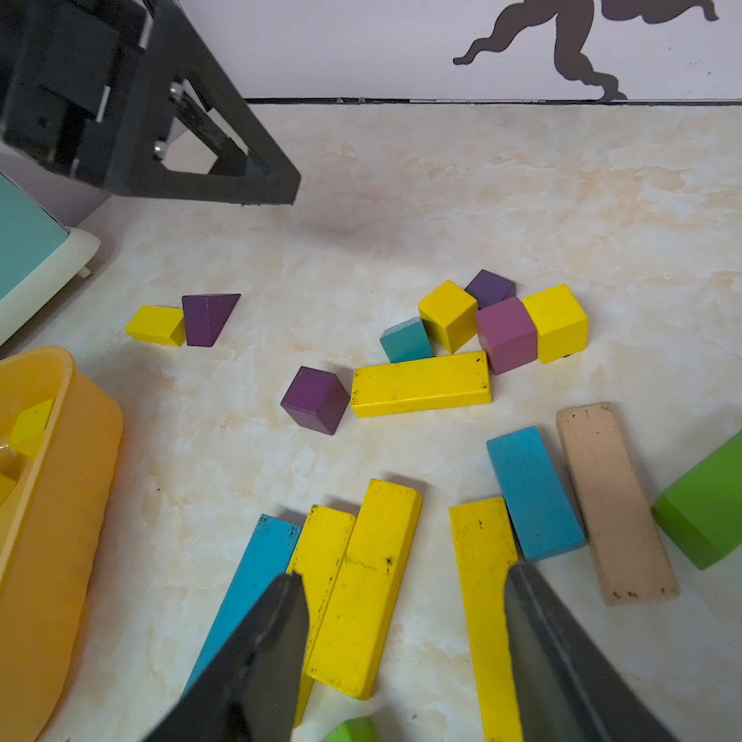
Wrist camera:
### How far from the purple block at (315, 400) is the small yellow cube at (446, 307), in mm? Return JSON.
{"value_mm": 103}

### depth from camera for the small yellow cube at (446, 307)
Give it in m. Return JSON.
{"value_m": 0.279}

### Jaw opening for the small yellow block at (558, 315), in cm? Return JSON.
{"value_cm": 2.9}

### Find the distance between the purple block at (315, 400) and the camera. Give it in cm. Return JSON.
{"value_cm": 26.3}

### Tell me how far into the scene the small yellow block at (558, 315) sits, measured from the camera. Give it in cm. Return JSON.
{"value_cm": 25.2}

